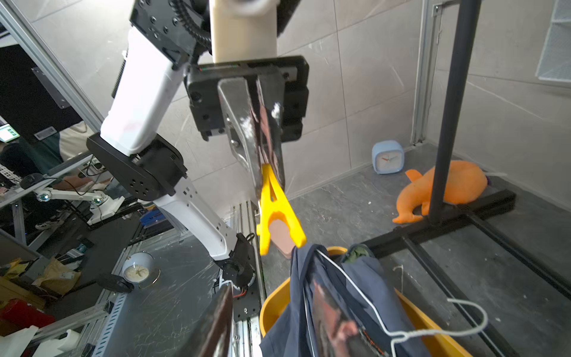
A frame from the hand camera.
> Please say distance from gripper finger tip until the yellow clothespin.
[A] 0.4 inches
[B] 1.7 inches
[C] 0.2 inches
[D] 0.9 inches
B
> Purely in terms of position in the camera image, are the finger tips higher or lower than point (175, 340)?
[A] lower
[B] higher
B
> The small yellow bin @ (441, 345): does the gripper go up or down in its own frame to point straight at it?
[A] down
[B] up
A
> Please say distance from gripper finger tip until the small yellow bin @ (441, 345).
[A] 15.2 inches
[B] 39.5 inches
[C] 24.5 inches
A
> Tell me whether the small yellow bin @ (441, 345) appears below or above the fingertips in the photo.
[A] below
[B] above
A
